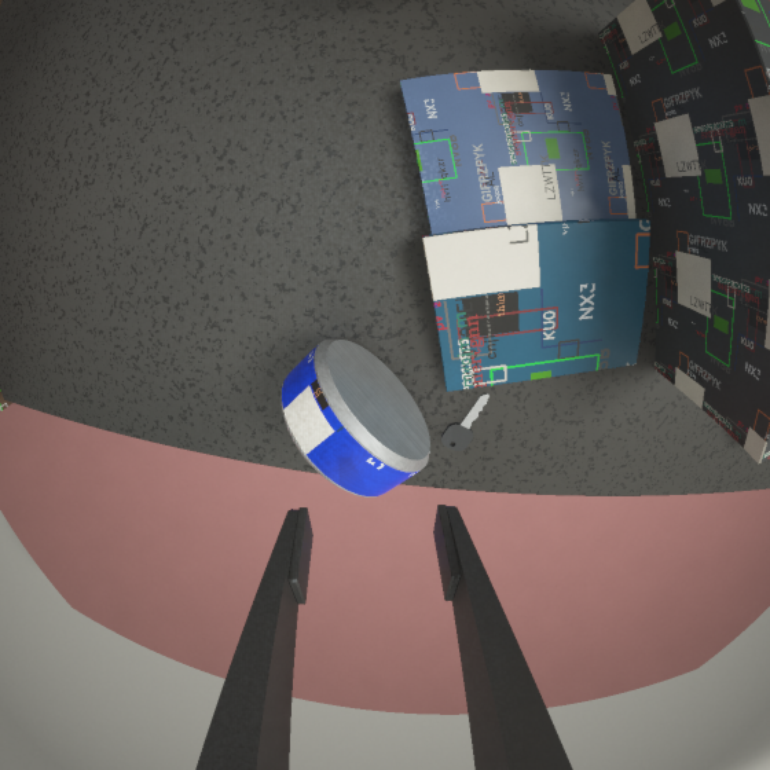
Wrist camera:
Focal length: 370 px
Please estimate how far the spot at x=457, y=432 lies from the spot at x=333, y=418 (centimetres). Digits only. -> 11.5
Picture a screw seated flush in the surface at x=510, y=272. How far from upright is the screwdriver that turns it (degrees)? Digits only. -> 9
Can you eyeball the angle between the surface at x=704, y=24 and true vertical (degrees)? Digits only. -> 0
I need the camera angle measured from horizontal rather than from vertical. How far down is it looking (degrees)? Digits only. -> 64
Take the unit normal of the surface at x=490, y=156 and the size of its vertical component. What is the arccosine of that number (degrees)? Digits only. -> 0
